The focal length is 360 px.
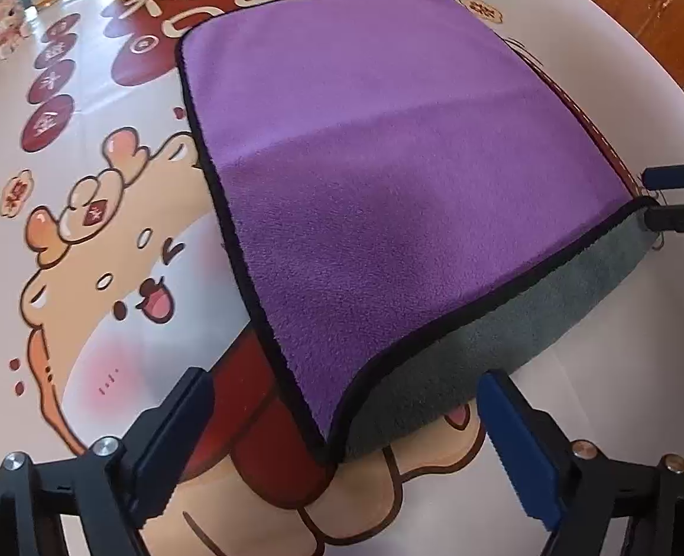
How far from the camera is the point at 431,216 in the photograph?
0.188 metres

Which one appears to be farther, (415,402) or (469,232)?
(469,232)

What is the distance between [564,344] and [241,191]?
197 millimetres

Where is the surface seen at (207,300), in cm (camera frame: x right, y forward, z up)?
(-6.4, 16.6, -1.1)

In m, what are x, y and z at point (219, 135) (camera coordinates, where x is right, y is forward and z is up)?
(-0.072, 0.194, 0.084)

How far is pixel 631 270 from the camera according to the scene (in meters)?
0.190

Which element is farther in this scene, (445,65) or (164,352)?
(445,65)

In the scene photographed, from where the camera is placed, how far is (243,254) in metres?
0.171

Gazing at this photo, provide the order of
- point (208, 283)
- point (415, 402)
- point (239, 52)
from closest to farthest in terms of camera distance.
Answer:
point (415, 402) < point (208, 283) < point (239, 52)

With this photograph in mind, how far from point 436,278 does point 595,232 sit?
11.4 cm

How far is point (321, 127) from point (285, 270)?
0.302 feet

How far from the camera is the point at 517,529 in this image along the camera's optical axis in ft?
0.455

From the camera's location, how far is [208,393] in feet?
0.345

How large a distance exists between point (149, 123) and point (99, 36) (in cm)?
18.2

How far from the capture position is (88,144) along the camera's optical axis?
19.2cm

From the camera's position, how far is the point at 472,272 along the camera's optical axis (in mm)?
180

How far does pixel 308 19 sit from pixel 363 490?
12.89 inches

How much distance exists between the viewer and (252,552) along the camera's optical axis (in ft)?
0.416

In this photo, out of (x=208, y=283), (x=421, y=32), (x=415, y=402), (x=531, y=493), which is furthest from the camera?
(x=421, y=32)

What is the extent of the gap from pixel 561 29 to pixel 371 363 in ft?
1.585

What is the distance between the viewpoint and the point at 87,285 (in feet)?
0.528

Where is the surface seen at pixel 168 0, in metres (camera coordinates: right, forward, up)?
(-0.182, 0.265, 0.290)

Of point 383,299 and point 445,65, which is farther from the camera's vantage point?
point 445,65
